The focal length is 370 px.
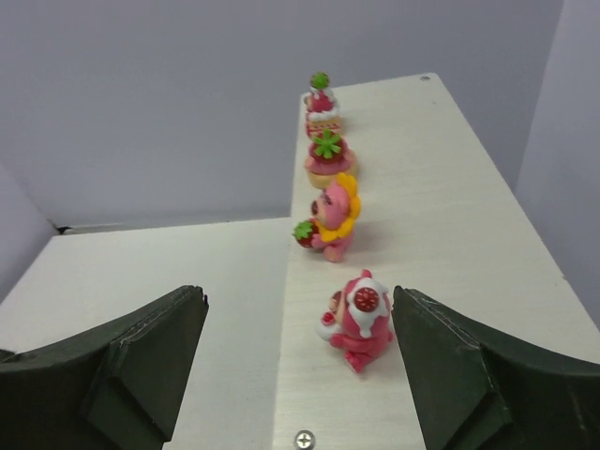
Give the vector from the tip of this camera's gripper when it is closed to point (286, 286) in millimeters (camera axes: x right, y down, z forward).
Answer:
(-6, 28, 128)

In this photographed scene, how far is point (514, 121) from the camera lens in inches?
27.48

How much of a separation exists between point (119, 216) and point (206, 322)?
49.3 cm

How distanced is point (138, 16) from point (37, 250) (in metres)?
0.703

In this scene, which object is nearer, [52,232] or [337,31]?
[337,31]

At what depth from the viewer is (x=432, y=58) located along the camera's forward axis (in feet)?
2.079

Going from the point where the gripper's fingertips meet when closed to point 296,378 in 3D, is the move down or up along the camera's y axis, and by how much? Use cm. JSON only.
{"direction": "down", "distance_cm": 7.6}

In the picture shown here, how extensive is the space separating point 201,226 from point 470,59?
66.2cm

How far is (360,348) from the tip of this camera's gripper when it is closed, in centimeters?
8.9

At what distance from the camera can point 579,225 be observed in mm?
552

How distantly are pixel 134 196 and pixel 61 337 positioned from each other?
375mm

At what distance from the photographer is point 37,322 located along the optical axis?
762 mm

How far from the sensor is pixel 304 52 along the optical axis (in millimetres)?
650

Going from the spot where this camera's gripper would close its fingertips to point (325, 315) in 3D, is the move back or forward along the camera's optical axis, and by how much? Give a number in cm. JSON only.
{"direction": "forward", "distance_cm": 7.6}

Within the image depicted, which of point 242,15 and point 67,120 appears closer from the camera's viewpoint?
point 242,15

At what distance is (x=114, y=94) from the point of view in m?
0.744

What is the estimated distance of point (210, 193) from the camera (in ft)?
3.001

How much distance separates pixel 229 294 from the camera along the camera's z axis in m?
0.729

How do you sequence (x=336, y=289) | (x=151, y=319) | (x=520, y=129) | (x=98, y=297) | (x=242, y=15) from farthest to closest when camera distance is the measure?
(x=98, y=297) → (x=520, y=129) → (x=242, y=15) → (x=336, y=289) → (x=151, y=319)

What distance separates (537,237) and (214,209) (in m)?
0.790

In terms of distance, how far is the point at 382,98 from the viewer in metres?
0.469

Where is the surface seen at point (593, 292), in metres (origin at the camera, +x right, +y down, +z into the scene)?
(0.427, 0.100, 0.526)

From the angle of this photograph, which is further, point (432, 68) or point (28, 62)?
point (28, 62)

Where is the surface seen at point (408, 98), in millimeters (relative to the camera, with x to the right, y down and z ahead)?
(137, -155, 457)

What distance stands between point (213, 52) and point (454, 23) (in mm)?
414

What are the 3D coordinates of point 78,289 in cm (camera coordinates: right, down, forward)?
(-49.0, 14.6, 81.5)

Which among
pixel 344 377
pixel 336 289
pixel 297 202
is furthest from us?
pixel 297 202
